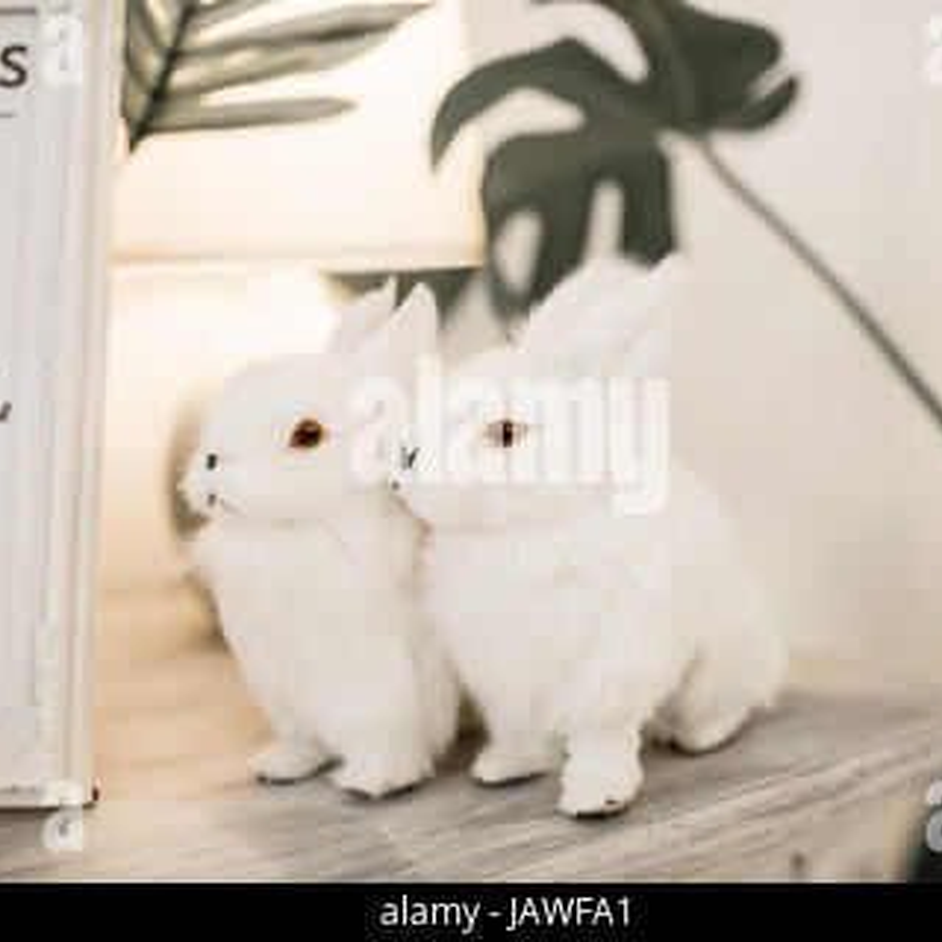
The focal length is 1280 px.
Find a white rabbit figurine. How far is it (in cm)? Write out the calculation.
Pixel: (584, 566)
Edges: (543, 307), (625, 802)
Apparent size = √((625 − 543)² + (802 − 307)²) = 502 px
Actual size ≈ 15.0 cm
Distance = focal length × actual size / apparent size = 1280 × 15.0 / 502 = 38.2 cm
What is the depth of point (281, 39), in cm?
43.9
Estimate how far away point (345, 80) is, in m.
0.45
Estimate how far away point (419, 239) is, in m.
0.46
